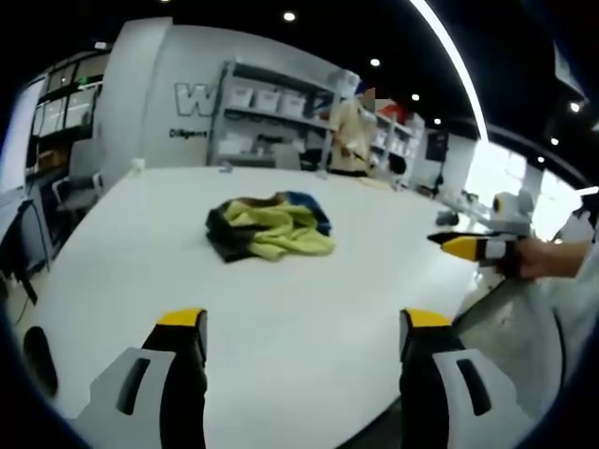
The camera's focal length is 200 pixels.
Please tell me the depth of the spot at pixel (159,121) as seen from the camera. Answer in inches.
70.3 in.

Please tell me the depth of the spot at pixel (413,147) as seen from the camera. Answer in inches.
167.1 in.

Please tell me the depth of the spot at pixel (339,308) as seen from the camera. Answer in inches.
10.6 in.

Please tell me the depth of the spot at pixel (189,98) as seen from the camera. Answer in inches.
74.4 in.

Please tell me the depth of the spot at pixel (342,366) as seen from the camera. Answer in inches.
7.0 in.

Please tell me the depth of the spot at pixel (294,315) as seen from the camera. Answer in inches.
9.5 in.

